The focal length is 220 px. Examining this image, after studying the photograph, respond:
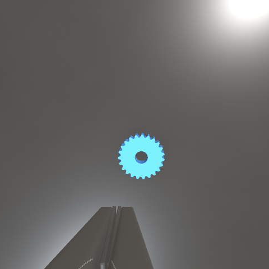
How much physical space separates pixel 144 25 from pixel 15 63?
11.8 cm

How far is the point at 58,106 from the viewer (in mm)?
210

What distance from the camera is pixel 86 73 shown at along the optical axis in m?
0.20

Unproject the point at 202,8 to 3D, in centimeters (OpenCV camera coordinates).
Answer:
(5.6, -10.5, 18.4)

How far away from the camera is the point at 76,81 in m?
0.20

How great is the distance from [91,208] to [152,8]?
195 millimetres

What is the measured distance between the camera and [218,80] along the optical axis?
195 mm

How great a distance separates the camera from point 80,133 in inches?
8.43

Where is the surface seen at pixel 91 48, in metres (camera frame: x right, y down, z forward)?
(-0.037, -0.075, 0.197)

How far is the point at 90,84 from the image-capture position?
204mm

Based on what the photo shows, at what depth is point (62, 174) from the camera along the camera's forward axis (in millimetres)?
225

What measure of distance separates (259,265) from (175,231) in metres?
0.10

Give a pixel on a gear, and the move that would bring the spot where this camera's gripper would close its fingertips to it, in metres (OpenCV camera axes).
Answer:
[137,165], offset (0.010, -0.006, 0.118)

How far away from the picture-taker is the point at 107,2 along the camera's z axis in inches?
7.39

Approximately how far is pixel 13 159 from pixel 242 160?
0.22 m
